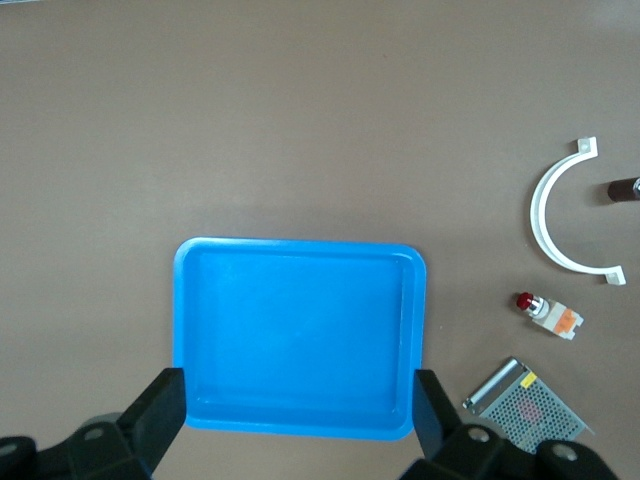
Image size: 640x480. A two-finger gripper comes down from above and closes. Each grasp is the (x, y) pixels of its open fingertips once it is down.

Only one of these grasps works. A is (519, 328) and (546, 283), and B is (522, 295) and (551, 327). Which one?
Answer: A

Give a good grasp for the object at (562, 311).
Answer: [[535, 331], [556, 294]]

